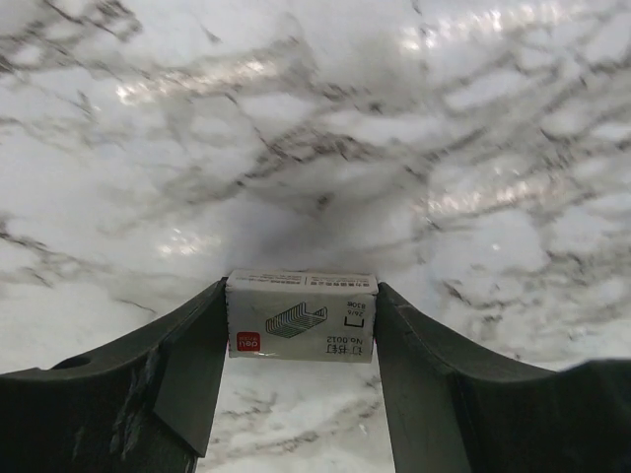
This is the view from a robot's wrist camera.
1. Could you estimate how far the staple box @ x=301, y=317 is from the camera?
0.137 m.
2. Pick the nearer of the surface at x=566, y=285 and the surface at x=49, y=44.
The surface at x=49, y=44.
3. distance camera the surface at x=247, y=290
0.135 m.
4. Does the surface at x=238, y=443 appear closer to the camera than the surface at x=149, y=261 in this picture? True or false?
False.
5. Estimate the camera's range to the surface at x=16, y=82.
0.123 m.
